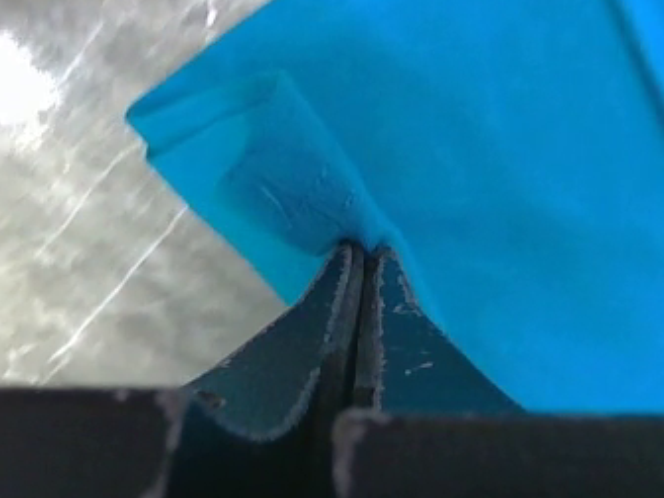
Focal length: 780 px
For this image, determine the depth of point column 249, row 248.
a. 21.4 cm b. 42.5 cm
a. 21.4 cm
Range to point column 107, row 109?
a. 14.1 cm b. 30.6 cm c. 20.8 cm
c. 20.8 cm
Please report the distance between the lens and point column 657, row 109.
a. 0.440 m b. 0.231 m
b. 0.231 m
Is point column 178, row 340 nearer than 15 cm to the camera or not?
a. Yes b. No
b. No
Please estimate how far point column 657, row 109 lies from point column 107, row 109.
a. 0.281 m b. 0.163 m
b. 0.163 m
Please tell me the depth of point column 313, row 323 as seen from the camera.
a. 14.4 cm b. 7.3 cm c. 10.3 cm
c. 10.3 cm
